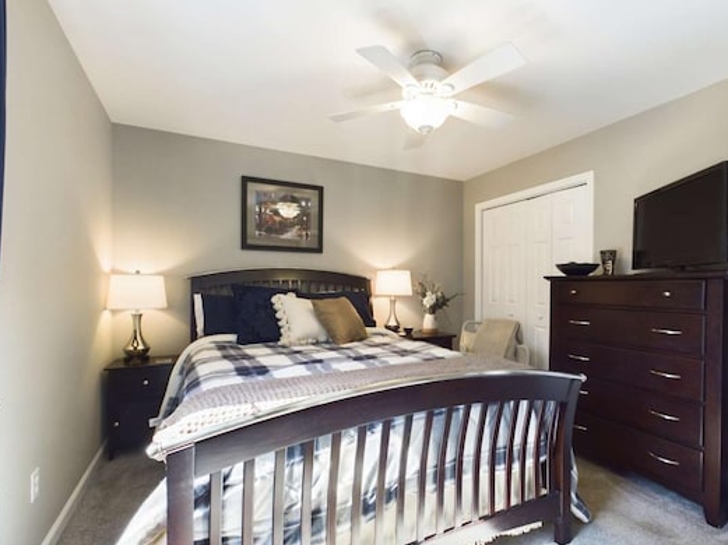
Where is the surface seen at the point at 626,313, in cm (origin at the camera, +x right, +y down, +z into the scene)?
(159, 25, 226)

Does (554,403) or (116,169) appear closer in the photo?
(554,403)

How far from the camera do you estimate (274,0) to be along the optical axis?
172cm

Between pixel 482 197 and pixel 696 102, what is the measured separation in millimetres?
2038

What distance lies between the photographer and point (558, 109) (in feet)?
8.84

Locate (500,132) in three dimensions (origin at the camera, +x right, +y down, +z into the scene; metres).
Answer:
(1.11, -1.13, 3.08)

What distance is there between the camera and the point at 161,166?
323cm

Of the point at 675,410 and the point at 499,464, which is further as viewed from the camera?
the point at 675,410

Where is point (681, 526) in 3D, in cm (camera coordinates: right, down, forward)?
(158, 126, 182)

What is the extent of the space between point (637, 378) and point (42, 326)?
3.06 meters

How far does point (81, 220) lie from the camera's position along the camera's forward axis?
227 centimetres

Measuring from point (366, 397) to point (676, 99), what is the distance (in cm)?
287

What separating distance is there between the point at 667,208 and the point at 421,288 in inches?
91.0

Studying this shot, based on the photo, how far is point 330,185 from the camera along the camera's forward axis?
3.82m

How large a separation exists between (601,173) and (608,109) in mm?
497

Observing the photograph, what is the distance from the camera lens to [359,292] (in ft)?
11.9

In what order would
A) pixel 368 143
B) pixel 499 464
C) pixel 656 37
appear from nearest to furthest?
pixel 499 464 < pixel 656 37 < pixel 368 143

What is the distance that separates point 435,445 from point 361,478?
337 millimetres

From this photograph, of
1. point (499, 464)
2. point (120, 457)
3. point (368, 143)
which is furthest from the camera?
point (368, 143)

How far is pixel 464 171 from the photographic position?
418 centimetres

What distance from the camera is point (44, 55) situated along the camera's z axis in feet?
5.64

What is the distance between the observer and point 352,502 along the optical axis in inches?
49.4
